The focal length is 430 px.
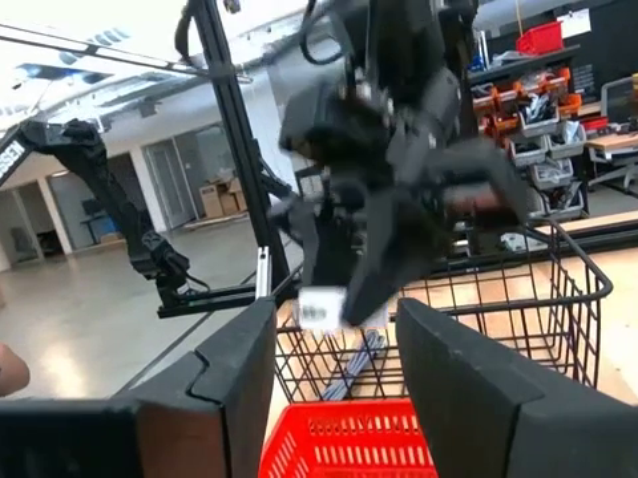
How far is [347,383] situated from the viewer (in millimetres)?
473

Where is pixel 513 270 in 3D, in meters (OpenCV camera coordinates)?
(0.299, 0.048, 0.682)

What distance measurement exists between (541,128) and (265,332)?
2334mm

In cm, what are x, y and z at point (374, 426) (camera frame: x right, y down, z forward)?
(4.2, 14.7, 33.7)

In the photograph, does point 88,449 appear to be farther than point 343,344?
No

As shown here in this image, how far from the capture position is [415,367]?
93 mm

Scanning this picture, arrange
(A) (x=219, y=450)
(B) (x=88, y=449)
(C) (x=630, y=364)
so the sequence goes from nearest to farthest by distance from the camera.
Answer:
(B) (x=88, y=449)
(A) (x=219, y=450)
(C) (x=630, y=364)

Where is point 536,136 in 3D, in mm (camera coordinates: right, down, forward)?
(1033, -492, 2111)

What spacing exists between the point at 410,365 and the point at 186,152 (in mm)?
5262

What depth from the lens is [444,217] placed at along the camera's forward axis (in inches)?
9.96

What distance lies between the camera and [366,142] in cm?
26.8

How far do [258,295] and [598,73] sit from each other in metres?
3.977

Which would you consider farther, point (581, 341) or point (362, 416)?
point (581, 341)

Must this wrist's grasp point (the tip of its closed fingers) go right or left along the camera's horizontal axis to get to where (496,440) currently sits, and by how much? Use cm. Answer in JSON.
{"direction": "right", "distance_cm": 2.3}

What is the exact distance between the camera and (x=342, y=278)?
300 mm

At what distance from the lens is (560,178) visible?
2.051m

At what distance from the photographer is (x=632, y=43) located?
354.3cm

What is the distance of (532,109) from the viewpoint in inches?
83.48

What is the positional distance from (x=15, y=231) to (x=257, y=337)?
6037 mm

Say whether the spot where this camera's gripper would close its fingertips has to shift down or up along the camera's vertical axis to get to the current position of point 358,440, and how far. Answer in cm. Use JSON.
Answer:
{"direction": "down", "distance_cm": 14.0}

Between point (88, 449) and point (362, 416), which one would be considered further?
point (362, 416)

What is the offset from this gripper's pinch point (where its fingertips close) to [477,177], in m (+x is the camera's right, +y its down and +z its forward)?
(0.077, -0.051, 0.116)

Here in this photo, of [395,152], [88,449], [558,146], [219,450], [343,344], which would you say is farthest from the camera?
[558,146]

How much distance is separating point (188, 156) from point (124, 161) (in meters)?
0.780

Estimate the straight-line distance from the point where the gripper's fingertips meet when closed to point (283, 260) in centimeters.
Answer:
67.6

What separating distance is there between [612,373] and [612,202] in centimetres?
340.0

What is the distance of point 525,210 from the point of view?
0.246 meters
